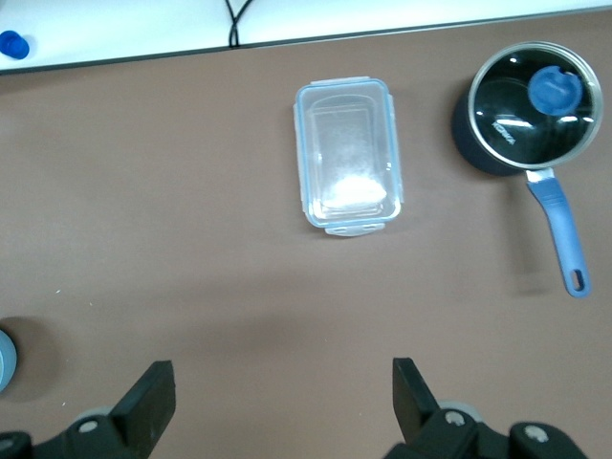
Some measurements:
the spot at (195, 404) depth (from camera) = 58.9 cm
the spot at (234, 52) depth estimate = 59.6 cm
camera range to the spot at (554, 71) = 44.5 cm
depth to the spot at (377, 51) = 58.5 cm
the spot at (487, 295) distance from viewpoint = 57.1 cm
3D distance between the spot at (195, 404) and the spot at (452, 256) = 47.1 cm
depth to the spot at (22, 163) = 61.0 cm
